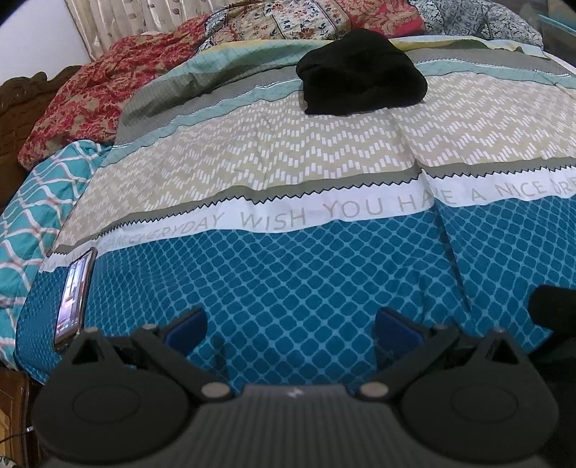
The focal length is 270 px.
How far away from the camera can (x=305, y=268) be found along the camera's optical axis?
7.64 inches

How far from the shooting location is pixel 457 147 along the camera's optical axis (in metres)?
0.228

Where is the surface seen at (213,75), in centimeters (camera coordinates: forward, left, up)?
(55.1, 20.6, 43.4)

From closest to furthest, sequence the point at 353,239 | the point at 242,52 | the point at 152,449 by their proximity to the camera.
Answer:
the point at 152,449
the point at 353,239
the point at 242,52

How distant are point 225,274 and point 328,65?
308 millimetres

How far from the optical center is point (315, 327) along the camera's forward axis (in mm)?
163

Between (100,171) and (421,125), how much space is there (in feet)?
2.182

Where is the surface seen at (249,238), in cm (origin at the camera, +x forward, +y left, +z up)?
(22.8, 3.9, 0.9)

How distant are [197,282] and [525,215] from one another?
0.276 meters

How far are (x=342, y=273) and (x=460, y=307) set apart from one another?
83 millimetres

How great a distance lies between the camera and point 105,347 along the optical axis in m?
0.069

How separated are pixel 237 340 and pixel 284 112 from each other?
1.099 feet

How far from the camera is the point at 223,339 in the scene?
172 mm

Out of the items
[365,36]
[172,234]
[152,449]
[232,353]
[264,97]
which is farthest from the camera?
[264,97]

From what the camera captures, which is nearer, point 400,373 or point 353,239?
point 400,373

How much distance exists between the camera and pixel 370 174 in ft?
0.782

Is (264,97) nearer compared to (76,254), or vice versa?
(76,254)

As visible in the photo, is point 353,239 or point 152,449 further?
point 353,239

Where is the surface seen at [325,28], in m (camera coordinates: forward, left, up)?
(0.482, -0.073, 0.526)

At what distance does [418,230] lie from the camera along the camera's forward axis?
0.185 m

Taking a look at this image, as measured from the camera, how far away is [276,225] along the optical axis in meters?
0.232

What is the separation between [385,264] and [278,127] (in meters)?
0.257

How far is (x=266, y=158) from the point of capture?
299 mm
